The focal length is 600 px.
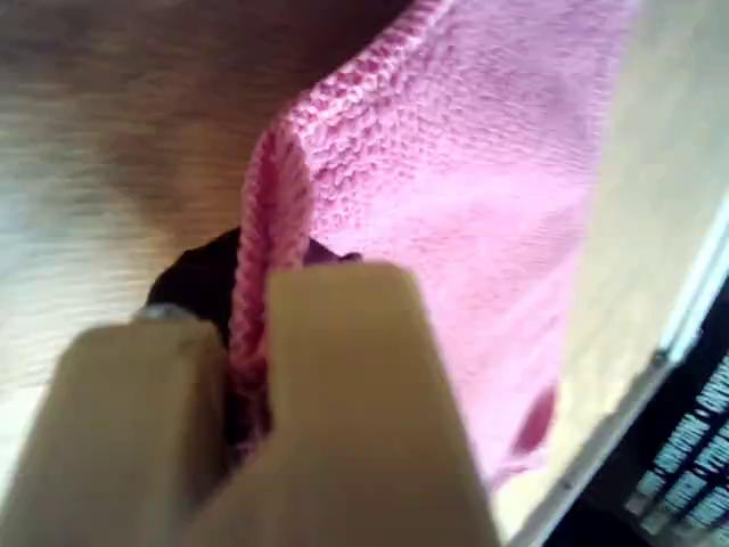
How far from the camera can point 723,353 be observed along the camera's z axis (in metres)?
0.727

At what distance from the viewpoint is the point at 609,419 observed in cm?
63.2

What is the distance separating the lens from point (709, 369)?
2.521 feet

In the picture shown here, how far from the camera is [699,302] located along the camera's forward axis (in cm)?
57.8

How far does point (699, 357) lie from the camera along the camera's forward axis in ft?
2.511

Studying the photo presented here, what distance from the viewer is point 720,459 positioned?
2.933ft

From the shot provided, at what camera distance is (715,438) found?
863 millimetres

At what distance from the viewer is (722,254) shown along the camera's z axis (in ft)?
1.738

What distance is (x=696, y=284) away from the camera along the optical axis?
56.4 centimetres
